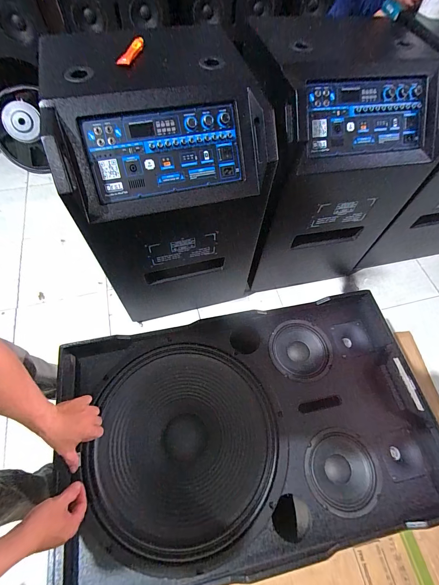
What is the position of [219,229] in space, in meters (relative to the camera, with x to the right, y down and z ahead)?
(0.001, -0.193, 0.865)

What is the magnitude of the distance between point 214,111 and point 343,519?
0.95 m

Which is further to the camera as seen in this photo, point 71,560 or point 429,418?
point 429,418

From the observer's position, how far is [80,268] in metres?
1.38

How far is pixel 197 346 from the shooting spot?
716mm

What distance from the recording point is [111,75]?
68.6cm

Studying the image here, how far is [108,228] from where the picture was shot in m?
0.73

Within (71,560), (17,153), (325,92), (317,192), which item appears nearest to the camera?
(71,560)

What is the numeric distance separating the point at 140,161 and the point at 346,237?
2.702 ft

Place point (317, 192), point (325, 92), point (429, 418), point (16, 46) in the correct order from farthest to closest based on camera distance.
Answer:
point (16, 46) > point (317, 192) > point (325, 92) > point (429, 418)

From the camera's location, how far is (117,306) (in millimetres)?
1314

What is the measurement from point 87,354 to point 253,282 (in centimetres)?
81.8

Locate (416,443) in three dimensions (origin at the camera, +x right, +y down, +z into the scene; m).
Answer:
(0.436, 0.335, 0.629)

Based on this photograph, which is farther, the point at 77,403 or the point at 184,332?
the point at 184,332

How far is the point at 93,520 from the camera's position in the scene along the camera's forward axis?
0.55 metres

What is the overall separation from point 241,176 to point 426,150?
1.935 feet

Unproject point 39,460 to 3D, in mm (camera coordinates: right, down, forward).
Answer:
(-787, 735, 1243)

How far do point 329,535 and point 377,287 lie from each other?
1.16 meters

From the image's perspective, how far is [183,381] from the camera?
2.315 feet

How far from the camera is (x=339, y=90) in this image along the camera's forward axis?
2.604ft

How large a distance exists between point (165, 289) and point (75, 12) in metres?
1.31

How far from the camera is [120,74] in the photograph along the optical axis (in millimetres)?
689

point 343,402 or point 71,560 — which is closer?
point 71,560
